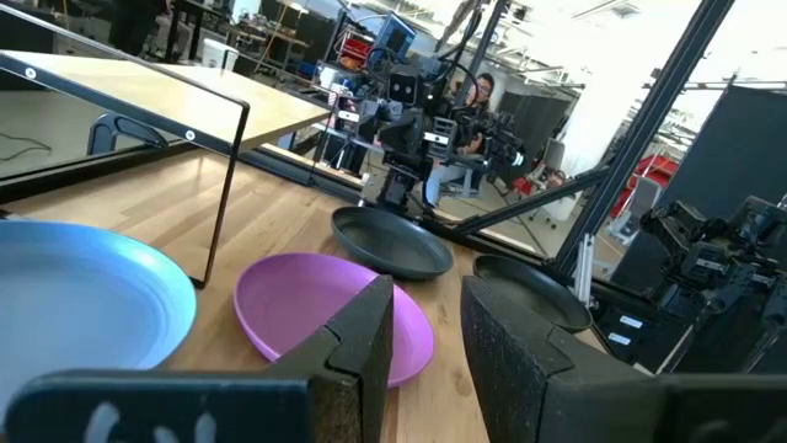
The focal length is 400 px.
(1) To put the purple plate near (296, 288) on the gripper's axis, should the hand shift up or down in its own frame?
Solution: down
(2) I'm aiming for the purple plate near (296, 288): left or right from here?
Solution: left
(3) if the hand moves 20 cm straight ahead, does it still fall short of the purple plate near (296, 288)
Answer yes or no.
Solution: yes
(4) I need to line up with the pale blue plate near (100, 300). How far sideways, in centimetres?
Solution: left: 24.2 cm
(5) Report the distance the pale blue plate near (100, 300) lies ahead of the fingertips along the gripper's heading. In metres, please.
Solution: 0.172 m
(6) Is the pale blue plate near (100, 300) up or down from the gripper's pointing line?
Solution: down
